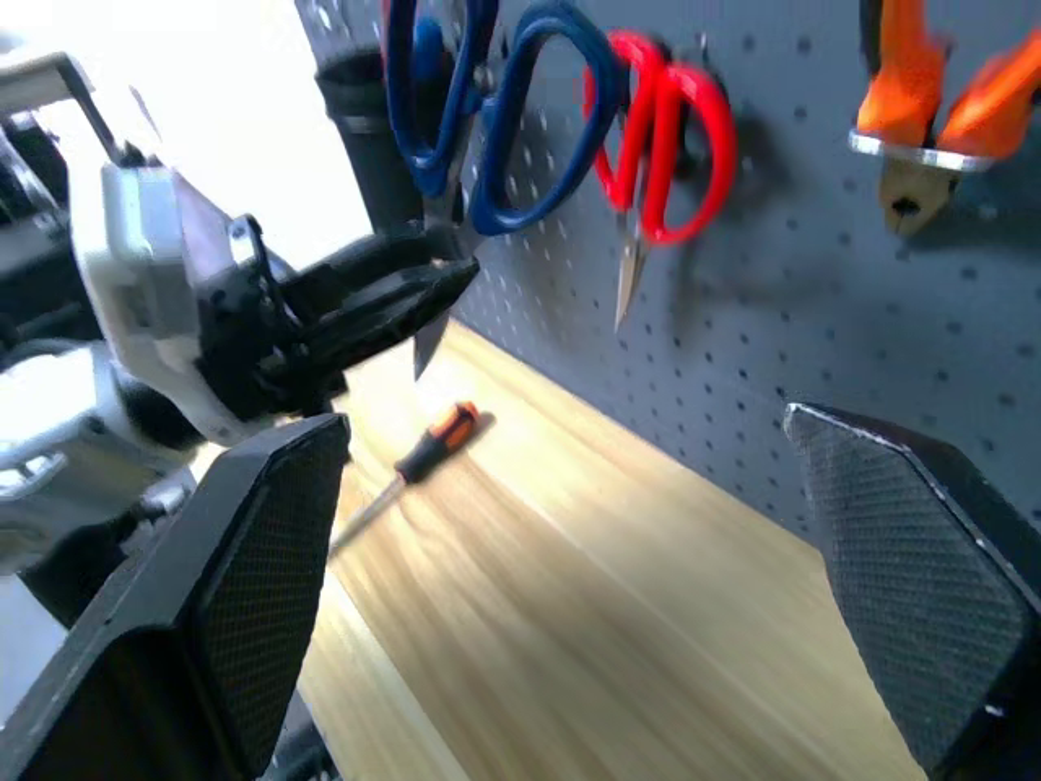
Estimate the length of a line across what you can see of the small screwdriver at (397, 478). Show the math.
Physical size ≈ 14.3 cm
Edge pixels: (339, 530), (475, 411)
Size in the image = √((475 - 339)² + (530 - 411)²) = 181 px
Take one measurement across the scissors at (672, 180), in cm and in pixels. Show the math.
Physical size ≈ 6.2 cm
Edge pixels: (601, 180), (732, 180)
Size in the image = 732 - 601 = 131 px
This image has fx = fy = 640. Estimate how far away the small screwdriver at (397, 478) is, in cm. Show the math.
Distance = focal length × physical size / size in the image = 640 × 14.3 / 181 = 50.6 cm
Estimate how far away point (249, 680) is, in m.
0.067
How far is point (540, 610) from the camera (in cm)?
40.2
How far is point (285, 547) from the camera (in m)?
0.075
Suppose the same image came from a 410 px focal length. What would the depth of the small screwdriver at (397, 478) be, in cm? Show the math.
Distance = focal length × physical size / size in the image = 410 × 14.3 / 181 = 32.4 cm
